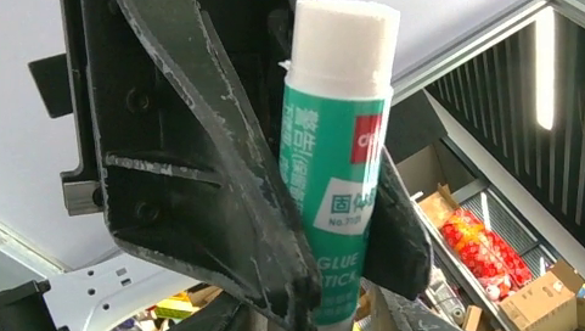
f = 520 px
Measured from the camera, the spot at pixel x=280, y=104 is 5.7 inches away.
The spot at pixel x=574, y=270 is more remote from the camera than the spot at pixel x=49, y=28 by 117.9 inches.
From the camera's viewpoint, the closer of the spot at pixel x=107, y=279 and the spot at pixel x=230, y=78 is the spot at pixel x=230, y=78.
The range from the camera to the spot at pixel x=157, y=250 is 5.4 inches.
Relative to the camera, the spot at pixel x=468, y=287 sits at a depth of 148.9 inches.
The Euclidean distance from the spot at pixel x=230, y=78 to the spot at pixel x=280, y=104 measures 1.2 inches.
